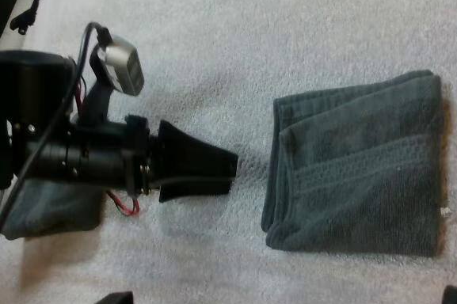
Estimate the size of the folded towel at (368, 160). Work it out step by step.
Physical span ≈ 15.4 cm
Edge pixels: (271, 157), (443, 164)
Apparent span = √((443 − 271)² + (164 − 157)²) = 172 px
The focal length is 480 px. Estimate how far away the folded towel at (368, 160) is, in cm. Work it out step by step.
Depth = focal length × physical span ÷ apparent span = 480 × 15.4 ÷ 172 = 43.0 cm
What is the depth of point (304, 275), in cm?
41.0
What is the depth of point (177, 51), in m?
0.570
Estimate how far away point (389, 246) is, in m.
0.374
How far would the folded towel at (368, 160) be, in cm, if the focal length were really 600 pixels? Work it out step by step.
Depth = focal length × physical span ÷ apparent span = 600 × 15.4 ÷ 172 = 53.7 cm
